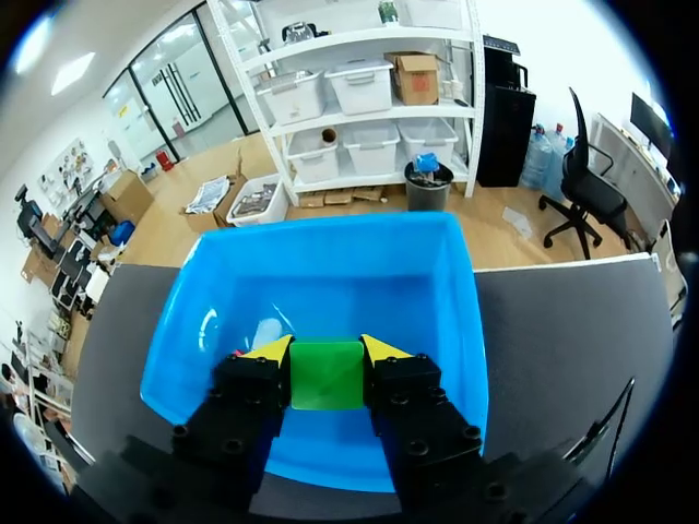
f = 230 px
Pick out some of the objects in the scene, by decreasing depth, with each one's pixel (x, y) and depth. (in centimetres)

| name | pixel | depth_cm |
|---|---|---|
| white plastic storage box | [276, 211] | 133.6 |
| white storage shelf | [347, 178] | 127.9 |
| white plastic storage box | [312, 161] | 121.5 |
| white plastic storage box | [422, 135] | 115.3 |
| white plastic storage box | [371, 146] | 110.1 |
| gray trash can | [423, 194] | 102.5 |
| white storage shelf | [332, 116] | 95.6 |
| white plastic storage box | [296, 96] | 88.4 |
| black computer tower | [509, 111] | 80.2 |
| white plastic storage box | [360, 86] | 79.7 |
| cardboard box | [414, 75] | 74.2 |
| blue plastic bin | [405, 282] | 19.6 |

